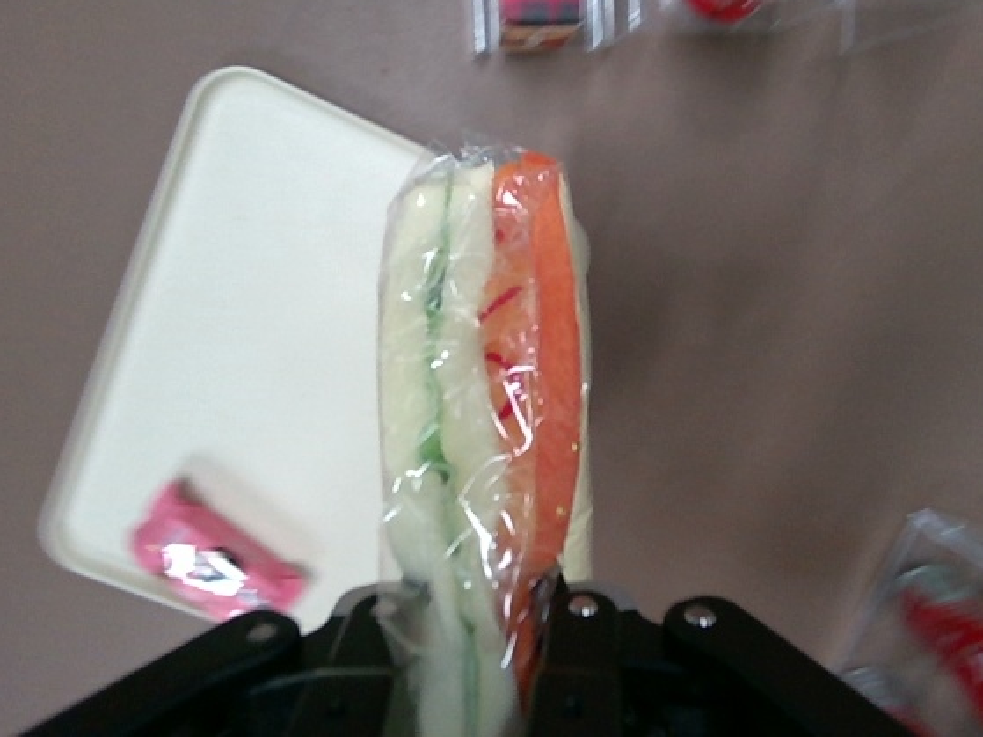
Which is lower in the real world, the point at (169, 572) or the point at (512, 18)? the point at (169, 572)
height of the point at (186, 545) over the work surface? 1.9 cm
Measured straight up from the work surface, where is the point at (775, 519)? 0.0 cm
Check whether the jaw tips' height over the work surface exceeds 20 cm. yes
